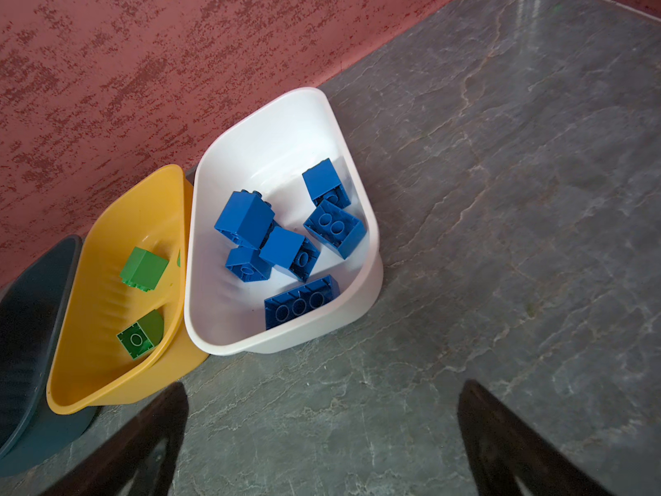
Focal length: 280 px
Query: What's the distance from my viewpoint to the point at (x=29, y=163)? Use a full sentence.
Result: The point at (x=29, y=163) has a depth from the camera of 413 mm.
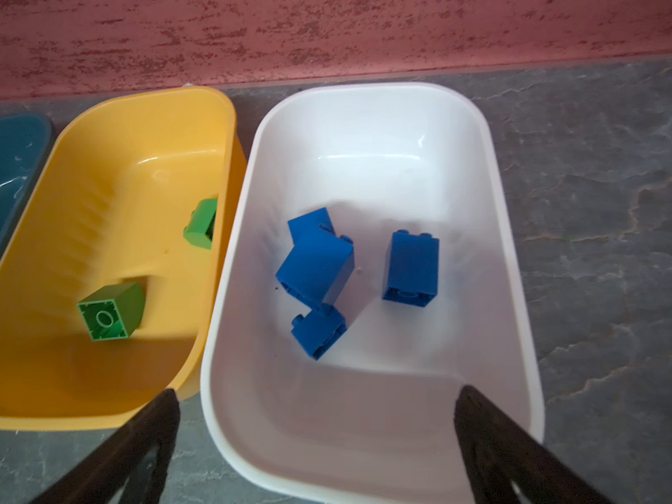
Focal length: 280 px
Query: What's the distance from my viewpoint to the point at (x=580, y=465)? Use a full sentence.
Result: The point at (x=580, y=465) has a depth from the camera of 180 mm.
